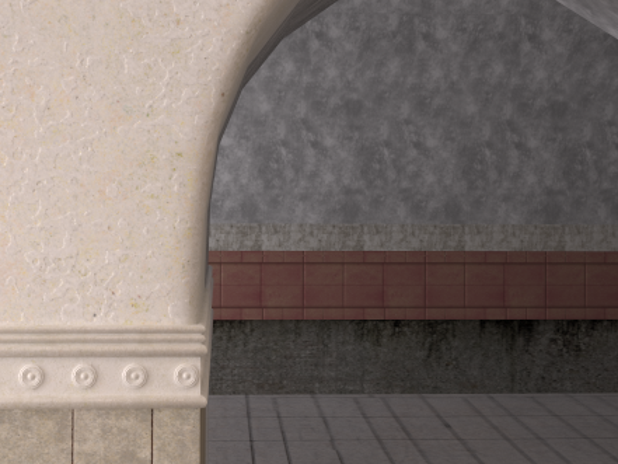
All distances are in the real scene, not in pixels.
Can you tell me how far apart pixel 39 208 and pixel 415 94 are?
830 centimetres

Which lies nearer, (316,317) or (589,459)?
(589,459)

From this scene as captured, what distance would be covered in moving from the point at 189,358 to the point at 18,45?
3.66ft

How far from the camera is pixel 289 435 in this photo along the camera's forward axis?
27.1 feet

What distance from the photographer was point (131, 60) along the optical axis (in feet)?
12.4

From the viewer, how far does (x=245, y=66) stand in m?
4.82

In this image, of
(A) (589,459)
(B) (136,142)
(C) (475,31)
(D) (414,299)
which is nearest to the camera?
(B) (136,142)

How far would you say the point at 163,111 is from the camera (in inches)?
152

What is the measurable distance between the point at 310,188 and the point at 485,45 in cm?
218

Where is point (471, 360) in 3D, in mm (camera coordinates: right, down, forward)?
(1609, 1270, 12466)

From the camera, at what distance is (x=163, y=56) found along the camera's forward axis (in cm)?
379

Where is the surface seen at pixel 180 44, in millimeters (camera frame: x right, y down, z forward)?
(-396, -577, 3784)

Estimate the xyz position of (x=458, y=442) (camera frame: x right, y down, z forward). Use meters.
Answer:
(0.96, 1.34, 8.10)

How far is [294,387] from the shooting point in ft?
40.5

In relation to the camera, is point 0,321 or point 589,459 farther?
point 589,459

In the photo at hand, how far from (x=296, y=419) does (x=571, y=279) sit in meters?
4.57

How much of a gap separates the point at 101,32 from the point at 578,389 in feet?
31.6

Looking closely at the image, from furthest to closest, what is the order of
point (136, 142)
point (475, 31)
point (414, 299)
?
point (414, 299), point (475, 31), point (136, 142)

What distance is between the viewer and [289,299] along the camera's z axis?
12.2 m

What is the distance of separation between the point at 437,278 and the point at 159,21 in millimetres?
8786

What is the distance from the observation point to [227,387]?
40.4ft

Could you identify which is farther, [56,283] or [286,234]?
[286,234]

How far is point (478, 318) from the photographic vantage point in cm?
1234
